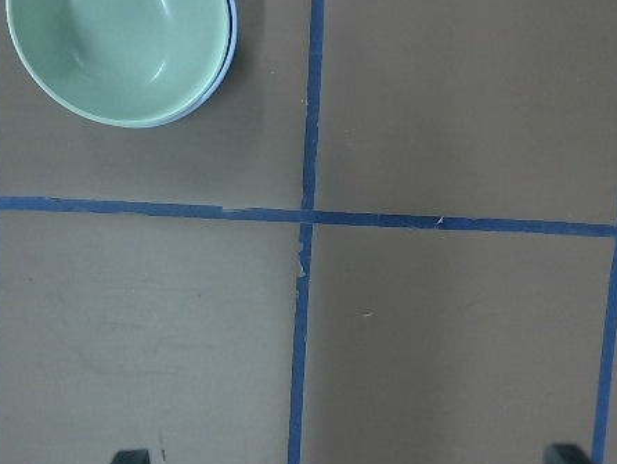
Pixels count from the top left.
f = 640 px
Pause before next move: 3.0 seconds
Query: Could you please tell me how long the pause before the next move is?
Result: The pause before the next move is 3.0 seconds.
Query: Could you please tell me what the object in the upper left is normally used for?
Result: Holding or serving food
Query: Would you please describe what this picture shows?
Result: A pale green bowl with a blue edge showing beneath it sits at the upper left of a grey surface marked with blue lines, with dark tips visible at the bottom edge.
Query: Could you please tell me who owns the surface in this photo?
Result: I'm sorry, but I can't tell who owns it from the photo.
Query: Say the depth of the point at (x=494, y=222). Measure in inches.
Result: About 19.5 inches from the camera.
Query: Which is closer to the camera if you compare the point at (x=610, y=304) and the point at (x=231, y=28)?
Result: the point at (x=231, y=28)
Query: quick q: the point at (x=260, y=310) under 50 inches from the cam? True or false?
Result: True
